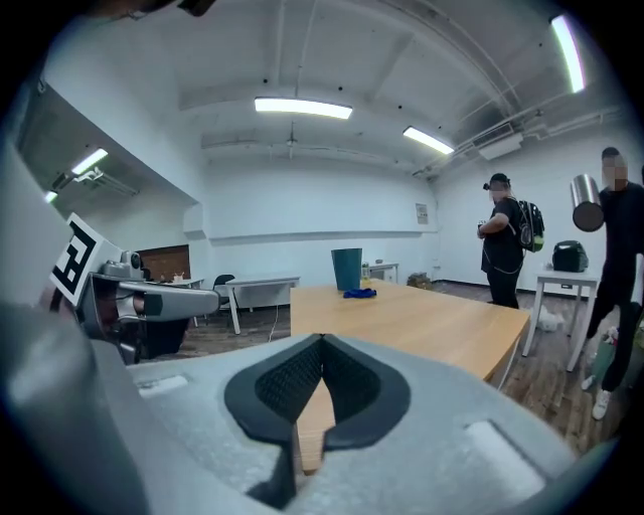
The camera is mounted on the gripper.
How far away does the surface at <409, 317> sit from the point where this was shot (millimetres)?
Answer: roughly 488 millimetres
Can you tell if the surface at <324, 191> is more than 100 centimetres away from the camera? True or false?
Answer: true
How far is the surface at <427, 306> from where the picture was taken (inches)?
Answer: roughly 22.1 inches
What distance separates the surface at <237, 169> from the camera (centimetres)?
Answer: roughly 242.5 centimetres
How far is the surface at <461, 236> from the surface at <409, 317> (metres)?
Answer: roughly 4.061 metres
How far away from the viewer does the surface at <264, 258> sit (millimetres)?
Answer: roughly 2618 millimetres
